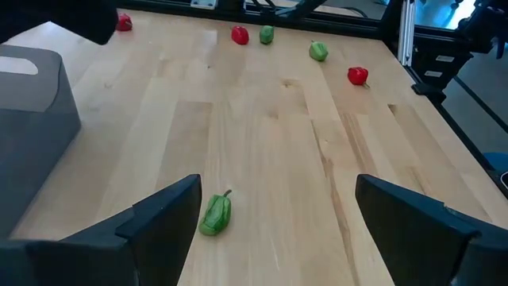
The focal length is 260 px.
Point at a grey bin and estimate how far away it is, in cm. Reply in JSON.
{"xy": [37, 96], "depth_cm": 28.8}
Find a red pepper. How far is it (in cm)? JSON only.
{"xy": [357, 72], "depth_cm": 44.0}
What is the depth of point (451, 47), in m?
0.601
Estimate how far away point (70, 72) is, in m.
0.365
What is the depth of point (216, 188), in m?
0.270
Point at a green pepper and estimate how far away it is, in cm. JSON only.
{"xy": [214, 222], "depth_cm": 22.6}
